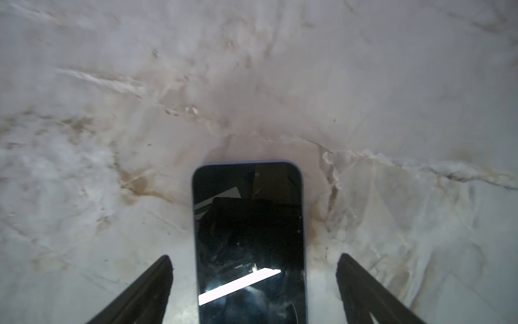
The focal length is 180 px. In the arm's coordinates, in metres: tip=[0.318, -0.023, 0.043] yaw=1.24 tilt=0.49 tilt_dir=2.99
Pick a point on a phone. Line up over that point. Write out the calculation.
Phone: pixel (248, 213)
Spot straight below the gripper: (257, 244)
Gap right in the picture ≈ -0.006 m
Gap up in the picture ≈ 0.019 m
Picture right, in the arm's axes = (cos(yaw), sin(yaw)) = (cos(1.24), sin(1.24)) = (0.325, 0.946)
Picture up, in the arm's axes = (-sin(yaw), cos(yaw)) = (-0.946, 0.325)
Move = gap right · picture right + gap up · picture up = -0.006 · (0.325, 0.946) + 0.019 · (-0.946, 0.325) = (-0.020, 0.000) m
Target = tip + move = (0.318, -0.023) + (-0.020, 0.000) = (0.298, -0.023) m
Length of the move = √((-0.020)² + 0.000²) = 0.02000 m
Lined up to begin with (within 0.02 m)? 0.02000 ≥ 0.02, so no
